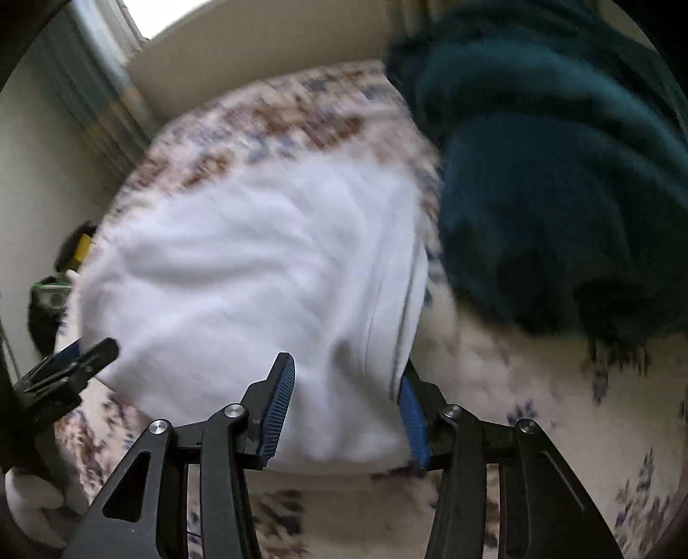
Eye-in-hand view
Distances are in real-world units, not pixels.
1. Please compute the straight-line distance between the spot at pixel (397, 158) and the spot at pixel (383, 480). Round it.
Somewhere around 57 cm.
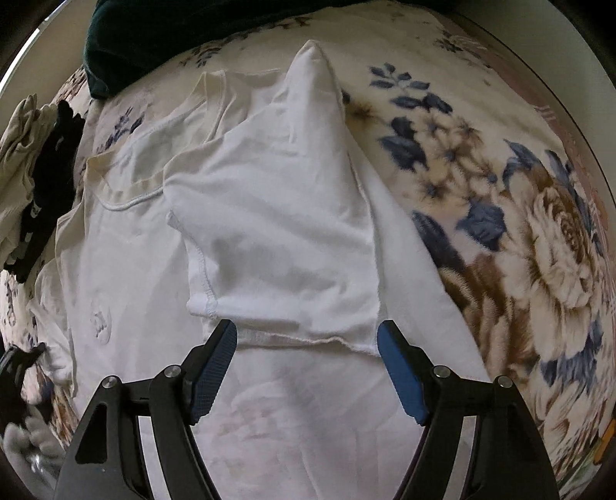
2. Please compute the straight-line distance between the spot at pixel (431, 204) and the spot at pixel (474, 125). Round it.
Somewhere around 13 cm.
